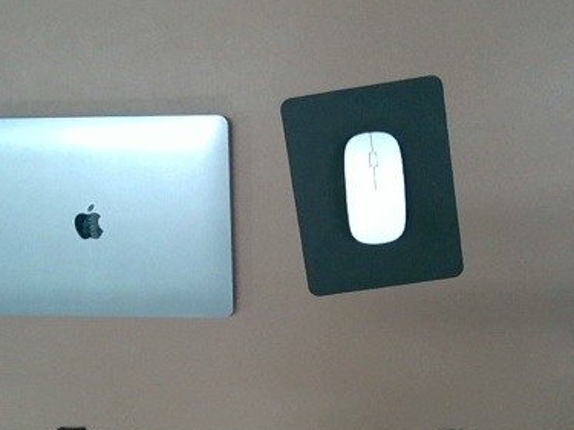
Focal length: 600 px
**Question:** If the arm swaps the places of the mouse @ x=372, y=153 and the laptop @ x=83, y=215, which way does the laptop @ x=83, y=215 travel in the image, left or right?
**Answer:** Right

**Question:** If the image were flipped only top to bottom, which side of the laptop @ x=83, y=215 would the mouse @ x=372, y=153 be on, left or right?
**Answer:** Right

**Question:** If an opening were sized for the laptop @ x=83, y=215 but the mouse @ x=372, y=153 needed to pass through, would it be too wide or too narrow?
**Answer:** Too wide

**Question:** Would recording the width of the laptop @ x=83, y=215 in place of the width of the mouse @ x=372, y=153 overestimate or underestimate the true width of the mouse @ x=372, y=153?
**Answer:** Overestimate

